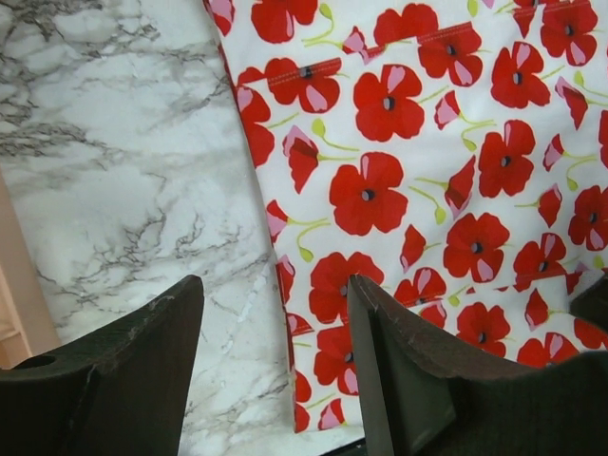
**What distance is pixel (x=435, y=397) from the camera at? A rough figure will do. Say it as you would aloud.**
six centimetres

**What distance is pixel (x=546, y=306) from the camera at? A rough figure will do. Say it as you would aloud.**
thirty-seven centimetres

**What distance is pixel (x=428, y=85) from the camera at? A rough figure will do. Say it as you would aloud.**
thirty-three centimetres

**What distance is pixel (x=57, y=98) from the camera at? A rough figure will do. Say it as you would aloud.**
twenty-eight centimetres

**What distance is pixel (x=301, y=428) from the camera at? A rough figure will do. Say it as you would aloud.**
thirty-two centimetres

**What distance is pixel (x=260, y=169) from the camera at? A rough figure will do. Say it as you would aloud.**
thirty-one centimetres

**what depth is pixel (x=465, y=219) at
A rough figure will do. Say it as you would aloud.**
thirty-four centimetres

